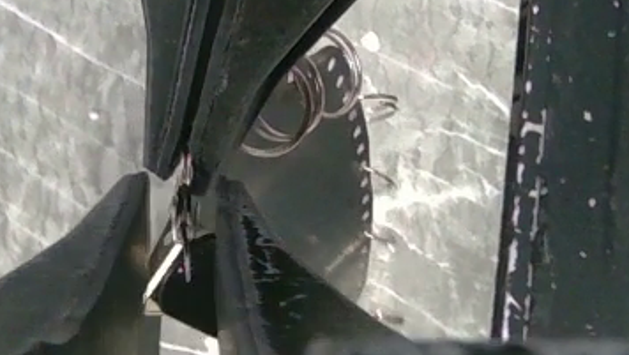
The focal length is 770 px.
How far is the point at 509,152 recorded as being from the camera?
38.8 cm

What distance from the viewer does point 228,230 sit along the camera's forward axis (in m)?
0.11

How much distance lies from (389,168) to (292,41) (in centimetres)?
27.9

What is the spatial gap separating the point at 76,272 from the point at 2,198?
1.195 feet

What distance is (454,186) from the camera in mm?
387

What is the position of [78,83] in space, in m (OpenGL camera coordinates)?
(-0.138, 0.054, -0.430)

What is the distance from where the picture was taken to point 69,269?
0.311ft

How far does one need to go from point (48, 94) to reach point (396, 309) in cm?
23.0

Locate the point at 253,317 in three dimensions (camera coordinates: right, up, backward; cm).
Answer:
(-0.7, -1.5, -8.3)

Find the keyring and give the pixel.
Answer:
(327, 78)

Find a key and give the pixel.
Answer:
[193, 295]

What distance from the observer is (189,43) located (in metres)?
0.12

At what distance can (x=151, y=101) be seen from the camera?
141 mm

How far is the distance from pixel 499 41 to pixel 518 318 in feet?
0.44

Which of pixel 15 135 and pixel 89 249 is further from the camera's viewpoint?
pixel 15 135

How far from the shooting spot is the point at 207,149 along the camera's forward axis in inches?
5.67

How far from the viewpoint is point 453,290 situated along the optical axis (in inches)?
14.93
